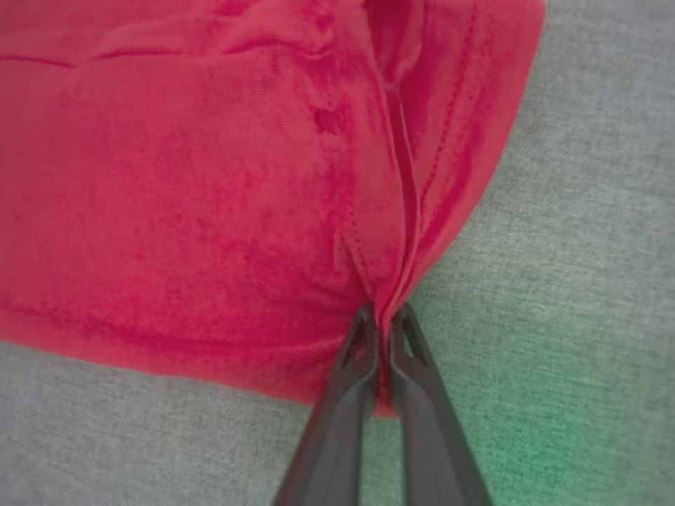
Prompt: how far away is the spot at (588,451) from the camera in this shot
Reply in plain English.
Response: Estimated at 0.086 m.

Prompt: The spot at (44,143): more than 0.09 m from the lens or not? Yes or no?
Response: yes

Prompt: Does the spot at (62,315) or the stitched hem near (443,140) sit farther from the camera? Reply in plain English.
Response: It's the spot at (62,315).

Prompt: Which is at a greater distance from the camera, the spot at (22,303) or the spot at (431,332)? Reply in plain English.
Response: the spot at (22,303)

Prompt: Estimate depth: the spot at (459,48). Reply in plain English.
Response: Around 0.091 m.

Prompt: distance camera the spot at (101,154)
Reply in plain English.
Response: Maybe 0.111 m.

